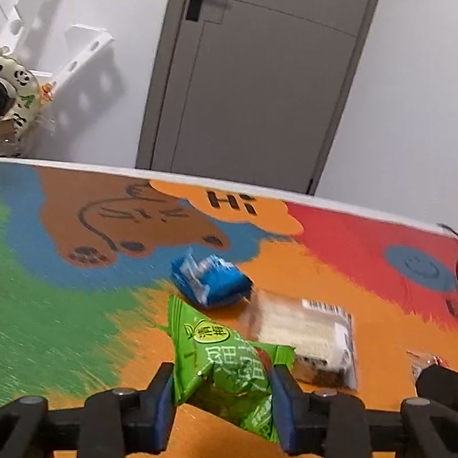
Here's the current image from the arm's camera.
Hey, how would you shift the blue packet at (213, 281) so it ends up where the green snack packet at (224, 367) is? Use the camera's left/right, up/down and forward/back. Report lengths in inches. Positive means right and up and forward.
(0.3, -1.0, -5.0)
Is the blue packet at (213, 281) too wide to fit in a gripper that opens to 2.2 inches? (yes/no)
No.
